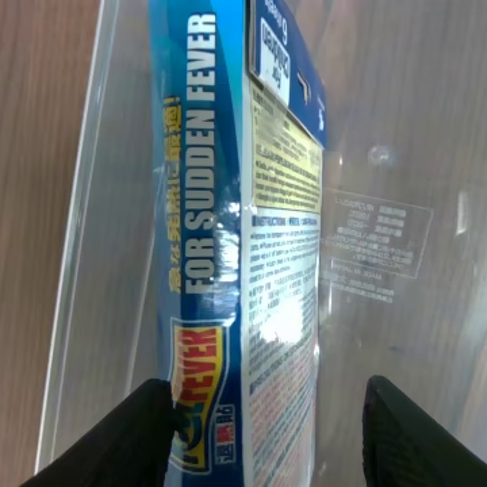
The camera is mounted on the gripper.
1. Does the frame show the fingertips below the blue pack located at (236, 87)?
Yes.
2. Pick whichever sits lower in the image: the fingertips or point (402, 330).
The fingertips.
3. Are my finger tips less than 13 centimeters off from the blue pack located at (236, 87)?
Yes.
